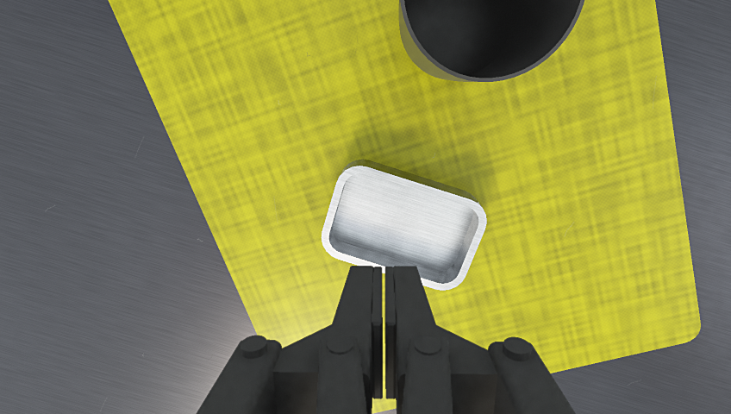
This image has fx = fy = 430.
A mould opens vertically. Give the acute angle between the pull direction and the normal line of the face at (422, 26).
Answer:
approximately 0°
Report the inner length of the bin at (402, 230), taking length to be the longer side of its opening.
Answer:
approximately 8.7 centimeters
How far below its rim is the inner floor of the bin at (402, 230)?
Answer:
approximately 1.8 centimeters
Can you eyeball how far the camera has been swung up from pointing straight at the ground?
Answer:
approximately 17°
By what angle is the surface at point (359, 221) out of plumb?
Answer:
approximately 90°
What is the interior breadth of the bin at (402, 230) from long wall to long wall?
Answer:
approximately 5.4 centimeters
